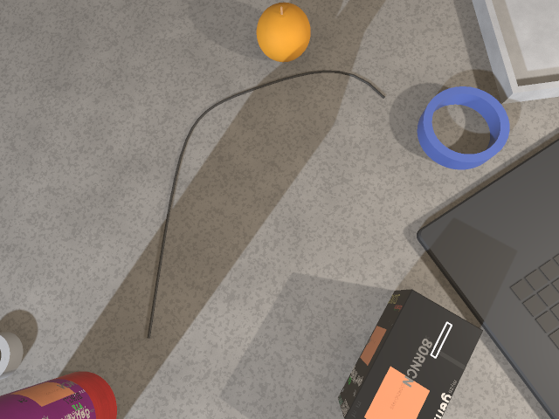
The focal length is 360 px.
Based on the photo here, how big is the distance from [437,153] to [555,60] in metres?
0.204

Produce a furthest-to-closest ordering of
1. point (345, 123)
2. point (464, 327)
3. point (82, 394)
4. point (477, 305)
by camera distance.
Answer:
point (345, 123) > point (477, 305) > point (82, 394) > point (464, 327)

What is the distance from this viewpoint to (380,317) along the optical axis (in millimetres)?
395

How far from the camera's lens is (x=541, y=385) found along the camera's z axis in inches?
14.09

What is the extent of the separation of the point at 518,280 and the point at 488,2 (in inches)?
13.44

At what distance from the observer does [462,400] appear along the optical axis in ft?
1.215

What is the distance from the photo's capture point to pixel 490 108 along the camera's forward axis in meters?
0.423

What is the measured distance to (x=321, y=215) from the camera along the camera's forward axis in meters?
0.426

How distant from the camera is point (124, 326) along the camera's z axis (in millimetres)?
412

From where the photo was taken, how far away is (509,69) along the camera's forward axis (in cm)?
42.8

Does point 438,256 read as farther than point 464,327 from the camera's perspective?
Yes

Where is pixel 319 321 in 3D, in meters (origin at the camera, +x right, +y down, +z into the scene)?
(0.044, 0.124, 0.398)

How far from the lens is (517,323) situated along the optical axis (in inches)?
14.67

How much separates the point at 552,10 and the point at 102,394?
27.83 inches

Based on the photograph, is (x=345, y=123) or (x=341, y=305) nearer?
(x=341, y=305)

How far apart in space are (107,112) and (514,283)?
52.9 cm

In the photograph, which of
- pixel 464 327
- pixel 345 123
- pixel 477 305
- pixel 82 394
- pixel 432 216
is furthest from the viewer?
pixel 345 123

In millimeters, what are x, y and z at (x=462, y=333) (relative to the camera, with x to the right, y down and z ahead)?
(163, 110, 322)

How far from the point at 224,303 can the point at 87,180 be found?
0.236 meters

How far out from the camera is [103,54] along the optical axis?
502 millimetres

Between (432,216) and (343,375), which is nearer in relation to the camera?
(343,375)

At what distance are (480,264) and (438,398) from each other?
15.2 centimetres

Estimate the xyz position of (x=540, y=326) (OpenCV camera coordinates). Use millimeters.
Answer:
(267, 120, 370)
